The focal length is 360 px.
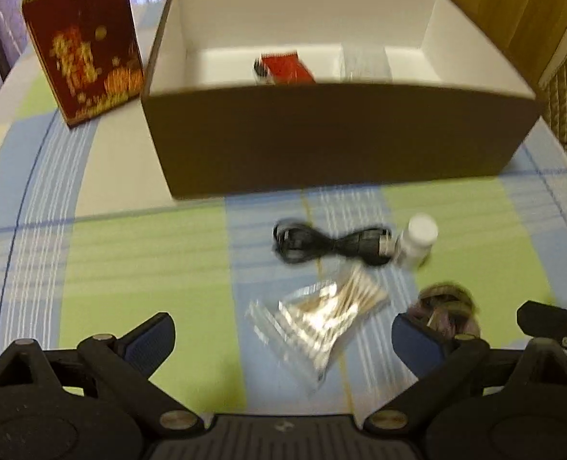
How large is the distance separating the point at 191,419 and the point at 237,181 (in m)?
0.26

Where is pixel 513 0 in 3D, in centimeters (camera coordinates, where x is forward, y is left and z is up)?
(57.9, -53.7, 54.1)

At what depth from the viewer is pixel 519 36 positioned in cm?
67.5

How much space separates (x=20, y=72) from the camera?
42.9 centimetres

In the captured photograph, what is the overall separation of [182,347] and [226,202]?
0.441ft

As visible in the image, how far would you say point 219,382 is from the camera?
0.786ft

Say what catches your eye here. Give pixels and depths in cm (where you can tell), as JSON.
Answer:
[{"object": "coiled black cable", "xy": [330, 244]}, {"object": "red gift bag", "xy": [83, 49], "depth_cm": 28.9}, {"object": "brown open box", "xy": [341, 138], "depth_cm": 27.3}, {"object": "white bottle", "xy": [417, 240], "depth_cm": 25.5}, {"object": "red packet", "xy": [288, 67], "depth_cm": 38.8}]

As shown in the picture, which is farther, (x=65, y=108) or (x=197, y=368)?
(x=65, y=108)

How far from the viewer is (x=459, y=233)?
314 millimetres

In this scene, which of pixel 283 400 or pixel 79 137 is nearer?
pixel 283 400

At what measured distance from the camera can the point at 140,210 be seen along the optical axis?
31.1 centimetres

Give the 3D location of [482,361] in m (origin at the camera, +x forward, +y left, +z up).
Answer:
(0.079, -0.052, -0.034)

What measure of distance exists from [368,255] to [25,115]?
462 mm

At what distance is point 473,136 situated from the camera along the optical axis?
0.28 meters

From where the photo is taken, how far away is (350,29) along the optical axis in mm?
421

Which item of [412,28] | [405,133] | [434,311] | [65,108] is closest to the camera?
[434,311]

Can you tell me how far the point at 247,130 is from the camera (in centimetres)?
25.5

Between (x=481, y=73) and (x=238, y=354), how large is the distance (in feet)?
1.24
